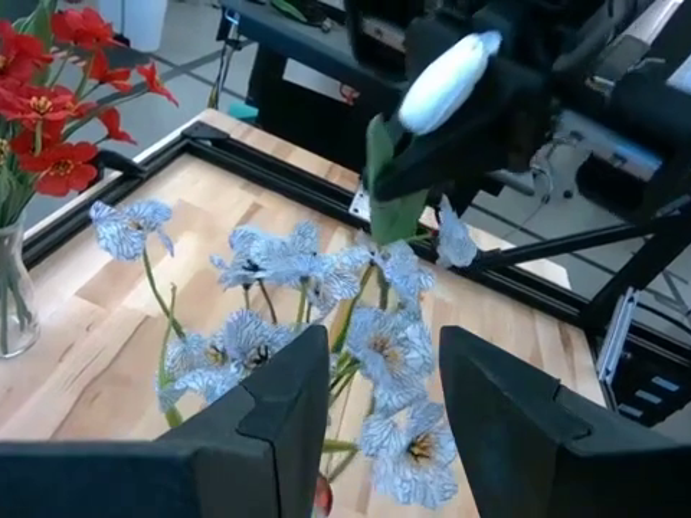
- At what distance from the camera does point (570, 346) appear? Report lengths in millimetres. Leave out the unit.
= 737
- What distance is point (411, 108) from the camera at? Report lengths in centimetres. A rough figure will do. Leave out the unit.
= 19
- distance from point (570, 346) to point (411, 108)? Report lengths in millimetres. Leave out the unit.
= 673
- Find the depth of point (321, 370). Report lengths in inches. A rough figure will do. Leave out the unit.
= 3
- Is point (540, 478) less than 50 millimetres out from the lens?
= nope
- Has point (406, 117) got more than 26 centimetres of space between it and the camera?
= nope
